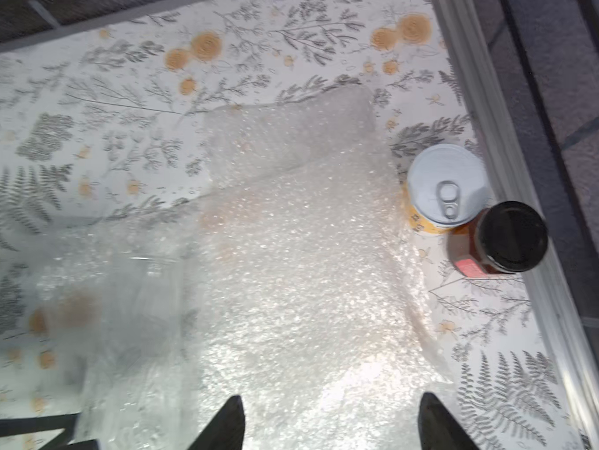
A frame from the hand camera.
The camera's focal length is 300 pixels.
Query: Left or right of the gripper: the bubble wrap at pixel (x=313, y=318)?
Result: Left.
Query: how much distance between gripper fingers and the dark jar at pixel (x=498, y=244)
No need to be exact.
Result: 212 mm.
Query: What is the depth gap between the gripper fingertips and the bubble wrap at pixel (x=313, y=318), along the approach direction only? No need to be exact.
Result: 174 mm.
